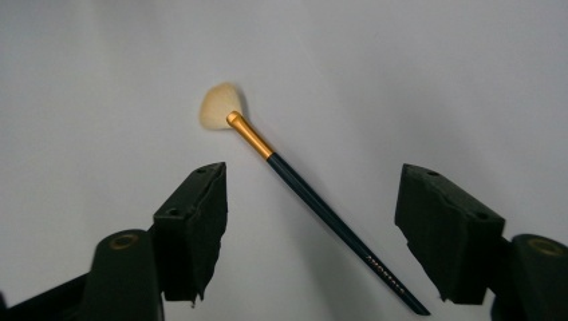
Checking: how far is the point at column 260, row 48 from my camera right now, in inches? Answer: 7.3 inches
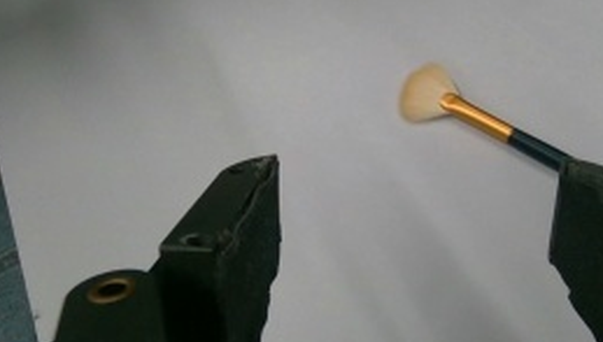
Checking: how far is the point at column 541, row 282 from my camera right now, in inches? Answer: 6.9 inches
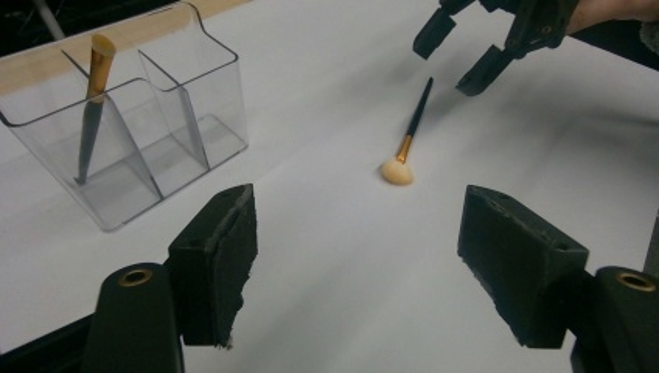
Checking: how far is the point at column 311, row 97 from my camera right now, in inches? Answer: 13.4 inches
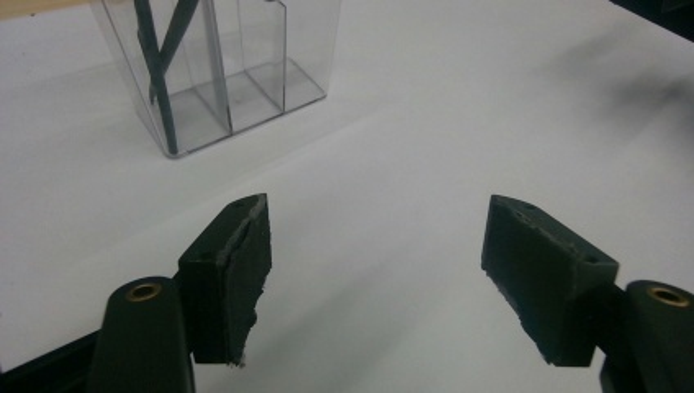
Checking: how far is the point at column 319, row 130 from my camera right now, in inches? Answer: 10.2 inches
